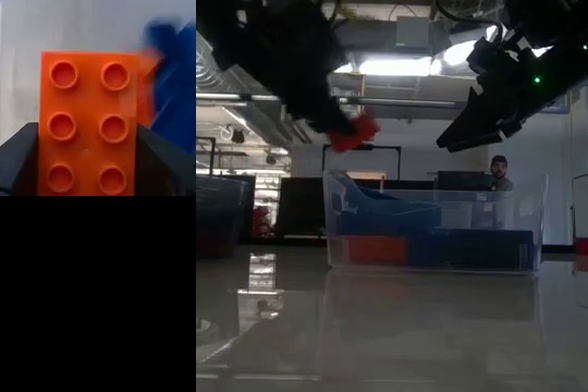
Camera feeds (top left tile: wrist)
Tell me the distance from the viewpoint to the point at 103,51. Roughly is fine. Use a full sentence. The range from the camera to the point at 103,51 is 13 inches.
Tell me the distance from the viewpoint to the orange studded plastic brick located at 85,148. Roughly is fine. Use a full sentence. The range from the camera to the orange studded plastic brick located at 85,148 is 4 inches.
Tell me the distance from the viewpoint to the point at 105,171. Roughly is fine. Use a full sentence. The range from the camera to the point at 105,171 is 3 inches.
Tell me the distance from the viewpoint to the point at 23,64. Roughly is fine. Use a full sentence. The range from the camera to the point at 23,64 is 12 inches.
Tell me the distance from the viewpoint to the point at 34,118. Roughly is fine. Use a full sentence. The range from the camera to the point at 34,118 is 11 inches.
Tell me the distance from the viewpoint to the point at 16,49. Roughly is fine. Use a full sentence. The range from the camera to the point at 16,49 is 12 inches.
